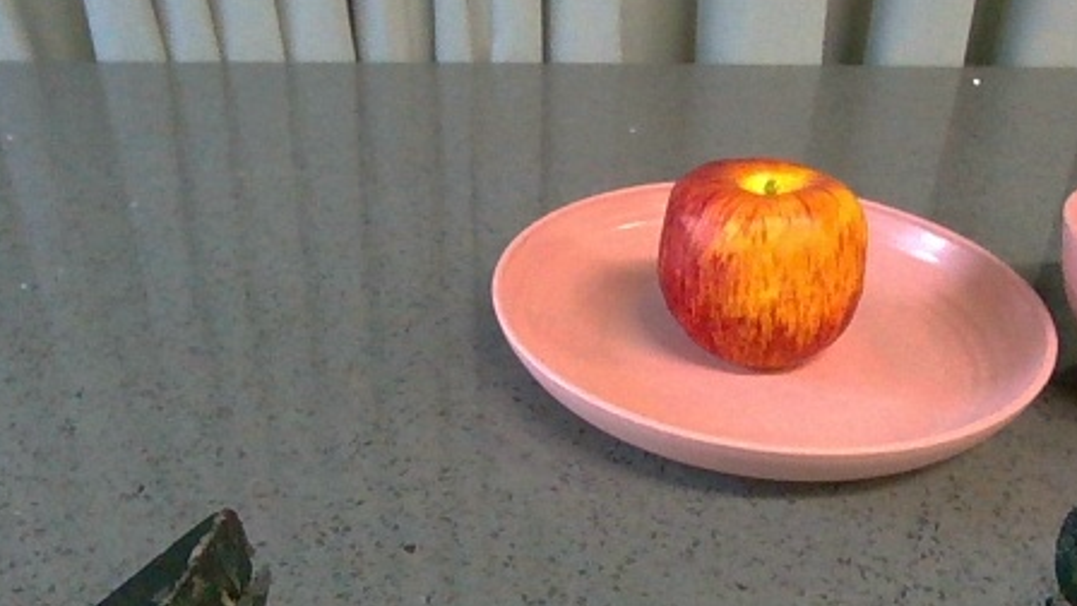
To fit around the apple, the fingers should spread 6.8 centimeters.
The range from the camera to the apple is 30.2 centimeters.
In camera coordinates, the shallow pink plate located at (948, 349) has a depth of 34.2 centimeters.
